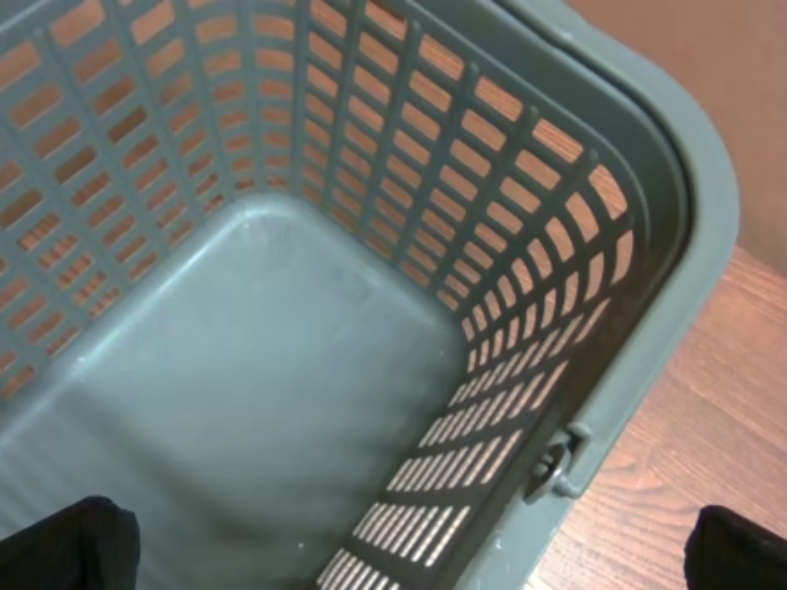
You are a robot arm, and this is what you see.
Estimate the distance from the fingertips to the grey basket at (674, 146). [cm] Roughly is fine. Answer in a sentence.
Distance is 20 centimeters.
